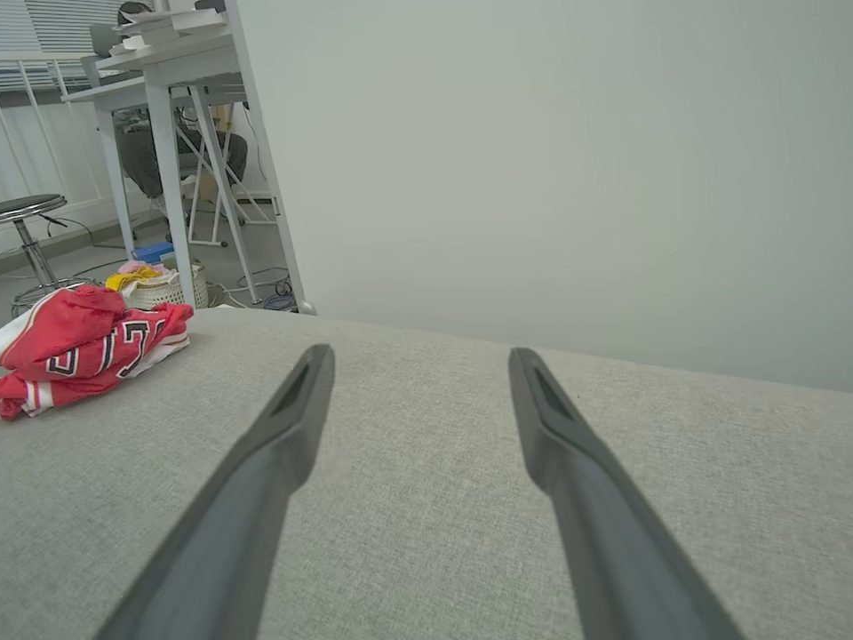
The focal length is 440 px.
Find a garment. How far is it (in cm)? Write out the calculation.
Position in the image: (79, 356)
Edges: (58, 290), (92, 395)
Size in the image = sqrt((92 - 58)^2 + (395 - 290)^2) = 110 px
Real size ≈ 10.3 cm
Distance = focal length * real size / size in the image = 440 * 10.3 / 110 = 41.2 cm
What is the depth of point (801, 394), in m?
0.337
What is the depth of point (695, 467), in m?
0.263
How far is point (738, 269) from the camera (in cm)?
50.0
